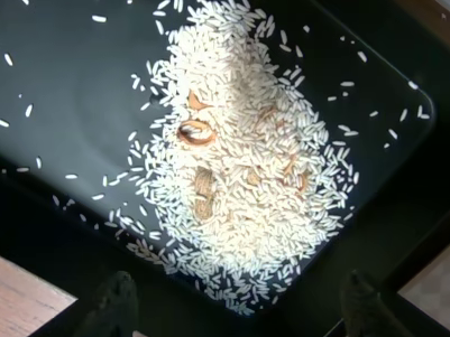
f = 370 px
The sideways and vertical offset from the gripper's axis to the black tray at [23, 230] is 10.6 cm to the left and 3.8 cm down.
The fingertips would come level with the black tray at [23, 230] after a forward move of 7.7 cm.
